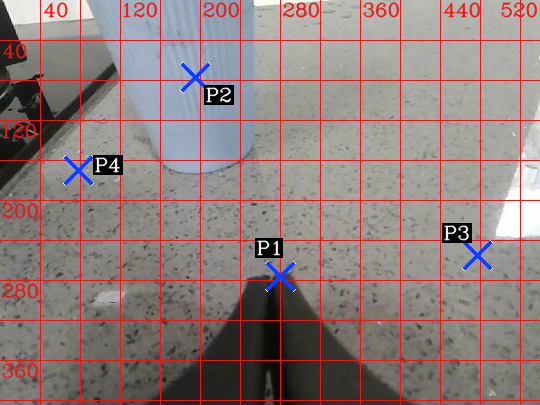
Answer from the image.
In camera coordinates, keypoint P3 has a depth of 167 mm.
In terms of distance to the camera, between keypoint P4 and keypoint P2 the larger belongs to keypoint P4.
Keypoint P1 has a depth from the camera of 103 mm.
